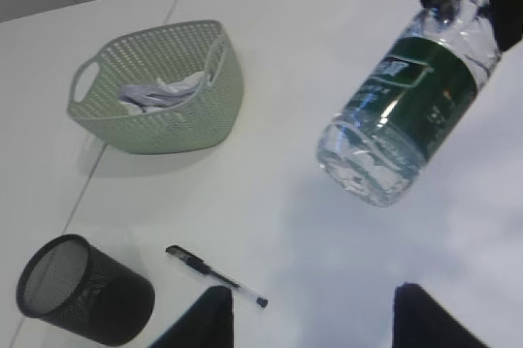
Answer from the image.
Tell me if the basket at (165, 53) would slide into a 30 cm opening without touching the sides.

yes

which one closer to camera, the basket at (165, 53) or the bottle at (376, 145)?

the bottle

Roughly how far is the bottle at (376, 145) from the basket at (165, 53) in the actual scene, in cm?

approx. 52.6 cm

